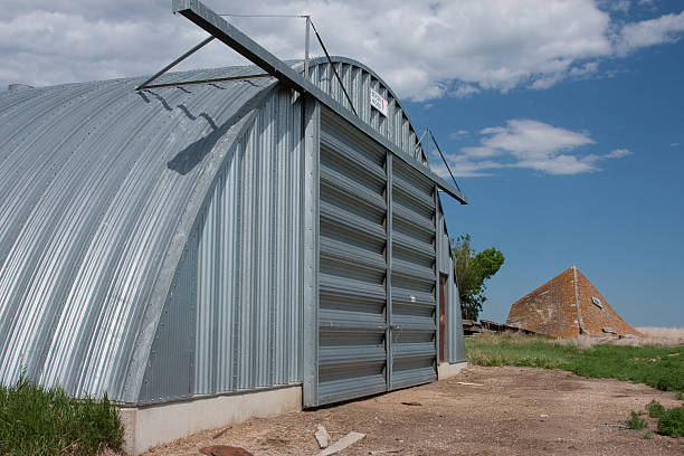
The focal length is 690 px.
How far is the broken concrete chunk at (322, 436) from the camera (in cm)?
868.4
